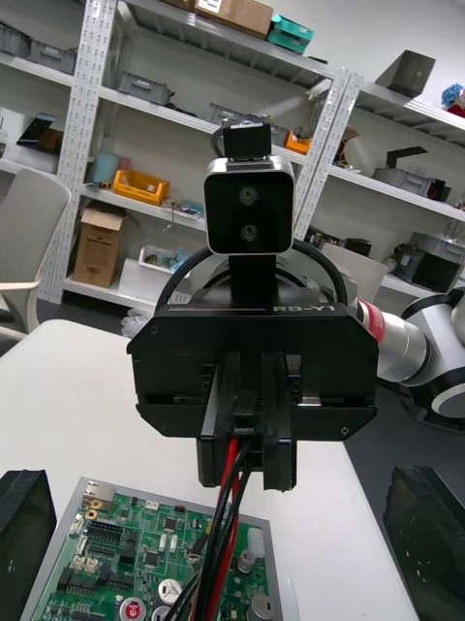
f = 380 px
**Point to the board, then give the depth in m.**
column 126, row 572, 0.29 meters

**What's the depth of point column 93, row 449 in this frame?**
0.59 meters

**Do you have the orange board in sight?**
no

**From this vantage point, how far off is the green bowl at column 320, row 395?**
I'd need a view that shows the green bowl, and this one doesn't.

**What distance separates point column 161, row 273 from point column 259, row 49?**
1.49 meters

